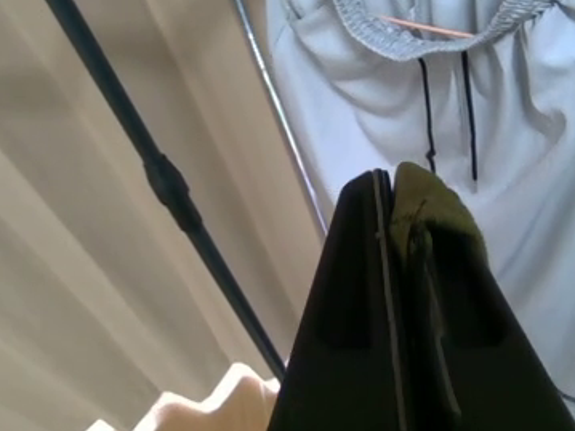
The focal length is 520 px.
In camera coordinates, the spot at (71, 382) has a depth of 127.0 cm.
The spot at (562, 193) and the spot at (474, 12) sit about 19.2 cm from each other.
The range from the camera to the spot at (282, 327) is 123.7 cm.
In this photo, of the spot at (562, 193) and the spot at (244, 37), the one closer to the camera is the spot at (562, 193).
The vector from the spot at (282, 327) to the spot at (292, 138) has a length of 52.4 cm.
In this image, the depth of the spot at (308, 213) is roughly 101.9 cm.
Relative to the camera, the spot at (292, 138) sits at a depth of 89.4 cm.
